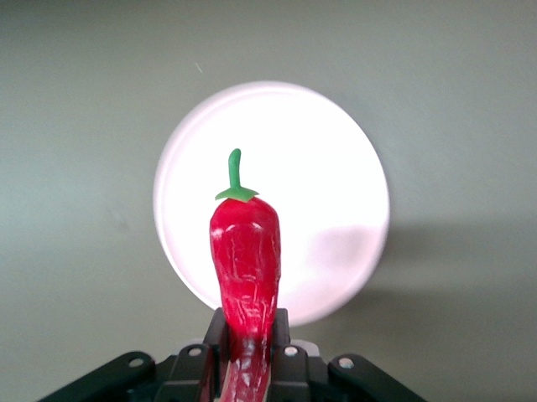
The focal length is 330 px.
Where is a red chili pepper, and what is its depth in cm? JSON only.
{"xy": [244, 252], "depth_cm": 13.1}
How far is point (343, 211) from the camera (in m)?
0.26
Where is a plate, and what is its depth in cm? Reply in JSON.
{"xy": [336, 193], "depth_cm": 26.1}
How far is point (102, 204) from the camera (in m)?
0.34
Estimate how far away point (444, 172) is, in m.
0.25
